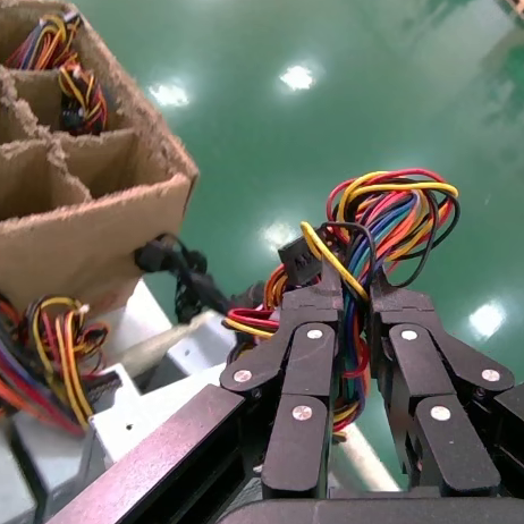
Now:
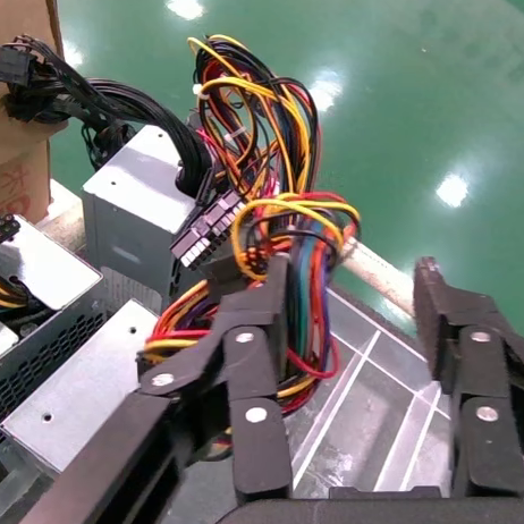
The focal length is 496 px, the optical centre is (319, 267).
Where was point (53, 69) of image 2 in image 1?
[178, 264]
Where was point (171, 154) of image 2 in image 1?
[235, 337]
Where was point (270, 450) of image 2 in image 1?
on the gripper
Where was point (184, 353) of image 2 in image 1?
on the gripper
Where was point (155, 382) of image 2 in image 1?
on the gripper
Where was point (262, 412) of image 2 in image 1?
on the gripper
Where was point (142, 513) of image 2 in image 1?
on the gripper
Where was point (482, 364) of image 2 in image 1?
on the gripper
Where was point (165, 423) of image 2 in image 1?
on the gripper
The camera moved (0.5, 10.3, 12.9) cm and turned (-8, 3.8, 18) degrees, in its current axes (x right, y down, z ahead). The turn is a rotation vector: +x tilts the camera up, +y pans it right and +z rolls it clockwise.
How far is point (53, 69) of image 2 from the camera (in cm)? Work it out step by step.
Match in image 1: (178, 264)
Lens distortion: small
Corrected for the turn = (178, 264) rotated by (8, -3.8, -18) degrees = (137, 245)
Shift in y = 245 - 69 = 176 px
Pixels from centre = 245 - 267 = -22 px
Depth = (focal length * move down - pixels from centre * move ahead) / shift = (496 * 10.3 - (-22) * 12.9) / 176 = (5108.8 - (-283.8)) / 176 = 5392.6 / 176 = 30.6 cm
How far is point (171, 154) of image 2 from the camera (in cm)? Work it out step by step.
Match in image 1: (235, 337)
Lens distortion: small
Corrected for the turn = (235, 337) rotated by (8, -3.8, -18) degrees = (218, 296)
Shift in y = 296 - 154 = 142 px
Pixels from centre = 296 - 267 = 29 px
Depth = (focal length * move down - pixels from centre * move ahead) / shift = (496 * 10.3 - 29 * 12.9) / 142 = (5108.8 - 374.1) / 142 = 4734.7 / 142 = 33.3 cm
